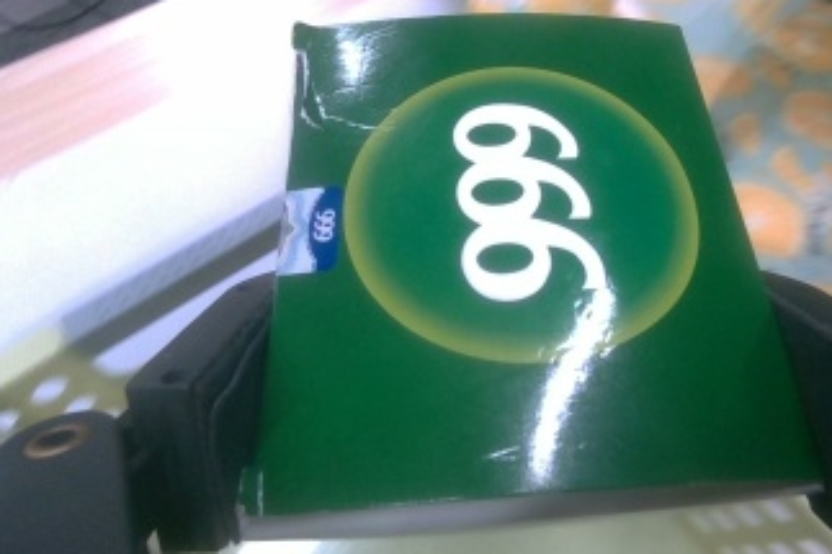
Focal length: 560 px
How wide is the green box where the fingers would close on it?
6.3 centimeters.
